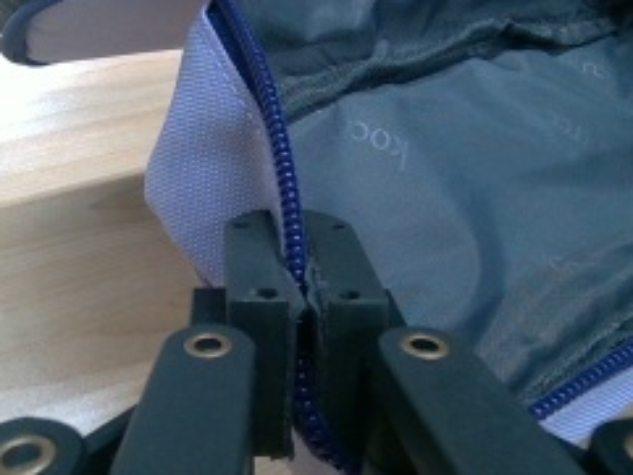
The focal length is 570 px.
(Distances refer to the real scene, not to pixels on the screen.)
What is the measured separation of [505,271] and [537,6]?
0.104 metres

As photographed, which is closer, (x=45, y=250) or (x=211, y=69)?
(x=211, y=69)

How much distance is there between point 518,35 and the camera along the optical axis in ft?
0.682

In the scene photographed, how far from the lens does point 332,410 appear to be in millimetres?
84

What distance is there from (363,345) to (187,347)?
0.084ft

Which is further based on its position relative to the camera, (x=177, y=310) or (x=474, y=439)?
(x=177, y=310)

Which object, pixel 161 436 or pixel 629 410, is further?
pixel 629 410

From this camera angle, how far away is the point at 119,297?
0.694 feet

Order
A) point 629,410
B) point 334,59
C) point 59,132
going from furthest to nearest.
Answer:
point 629,410 > point 59,132 > point 334,59

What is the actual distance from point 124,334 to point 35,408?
40mm

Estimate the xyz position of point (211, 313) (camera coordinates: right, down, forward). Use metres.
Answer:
(-0.017, 0.012, 0.089)

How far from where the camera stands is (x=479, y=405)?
0.066 meters

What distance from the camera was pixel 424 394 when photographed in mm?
67

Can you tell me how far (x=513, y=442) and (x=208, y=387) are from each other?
1.31 inches

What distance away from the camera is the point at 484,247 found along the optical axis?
0.163 metres

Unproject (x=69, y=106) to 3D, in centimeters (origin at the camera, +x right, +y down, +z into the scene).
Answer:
(-11.8, -6.3, 26.2)

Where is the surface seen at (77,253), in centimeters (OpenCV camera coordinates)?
(-9.5, 0.6, 21.6)

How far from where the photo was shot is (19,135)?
241mm

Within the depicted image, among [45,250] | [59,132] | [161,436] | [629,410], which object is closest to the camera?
[161,436]

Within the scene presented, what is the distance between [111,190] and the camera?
24.1cm

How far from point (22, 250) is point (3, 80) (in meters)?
0.100

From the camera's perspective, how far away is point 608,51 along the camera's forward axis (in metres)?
0.221

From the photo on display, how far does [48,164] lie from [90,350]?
0.092 m
